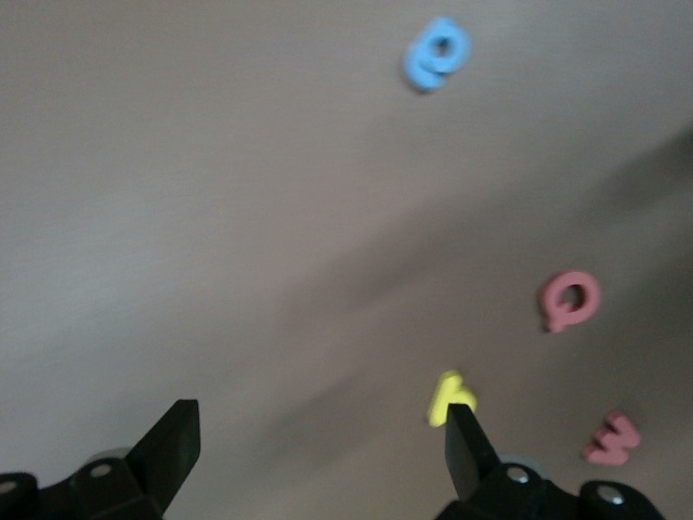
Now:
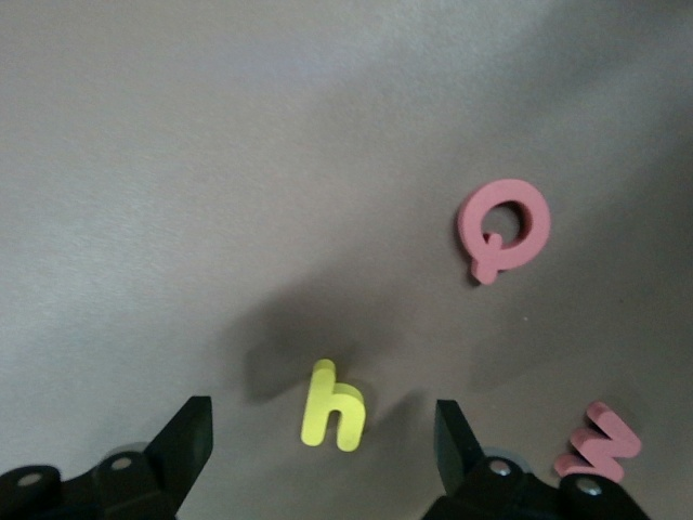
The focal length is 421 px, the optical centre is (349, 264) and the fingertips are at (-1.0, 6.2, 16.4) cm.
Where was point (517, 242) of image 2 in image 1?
[577, 308]
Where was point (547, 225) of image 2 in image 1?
[598, 300]
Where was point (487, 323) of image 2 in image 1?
[551, 356]
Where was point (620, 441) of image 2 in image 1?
[628, 436]
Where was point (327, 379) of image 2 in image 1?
[452, 383]
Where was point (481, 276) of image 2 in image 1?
[551, 327]
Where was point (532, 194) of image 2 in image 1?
[591, 281]
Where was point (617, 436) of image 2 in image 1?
[626, 433]
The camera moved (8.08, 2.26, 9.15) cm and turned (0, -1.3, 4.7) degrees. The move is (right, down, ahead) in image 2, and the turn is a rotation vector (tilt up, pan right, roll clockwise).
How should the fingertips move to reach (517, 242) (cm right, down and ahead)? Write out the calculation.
Same point in image 1: (577, 308)
Lens distortion: small
Corrected for the turn = (577, 308) rotated by (0, 1.3, -4.7) degrees = (592, 289)
Parallax in x = 592 - 517 = 75 px
Pixels from centre = 592 - 349 = 243 px
Depth = (focal length * move right - pixels from centre * move ahead) / parallax = (421 * 8.08 - 243 * 9.15) / 75 = (3401.68 - 2223.45) / 75 = 1178.23 / 75 = 15.7 cm
Right of the camera = (x - centre x) * depth / focal length = (517 - 349) * 15.7 / 421 = 6.3 cm
Down from the camera = (y - centre y) * depth / focal length = (242 - 264) * 15.7 / 421 = -0.8 cm
From the fingertips = (right, down, depth) - fingertips = (6.3, -0.8, 15.7) - (-1.0, 6.2, 16.4) = (7.3, -7.0, -0.7) cm
Between the fingers? no
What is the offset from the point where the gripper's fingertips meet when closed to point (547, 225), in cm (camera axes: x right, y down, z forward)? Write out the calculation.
Same point in image 1: (598, 300)
Lens distortion: small
Corrected for the turn = (598, 300) rotated by (0, 1.3, -4.7) degrees = (613, 279)
Parallax in x = 613 - 547 = 66 px
Pixels from centre = 613 - 349 = 264 px
Depth = (focal length * move right - pixels from centre * move ahead) / parallax = (421 * 8.08 - 264 * 9.15) / 66 = (3401.68 - 2415.6) / 66 = 986.08 / 66 = 14.9 cm
Right of the camera = (x - centre x) * depth / focal length = (547 - 349) * 14.9 / 421 = 7.0 cm
Down from the camera = (y - centre y) * depth / focal length = (225 - 264) * 14.9 / 421 = -1.4 cm
From the fingertips = (right, down, depth) - fingertips = (7.0, -1.4, 14.9) - (-1.0, 6.2, 16.4) = (8.0, -7.6, -1.5) cm
Between the fingers? no
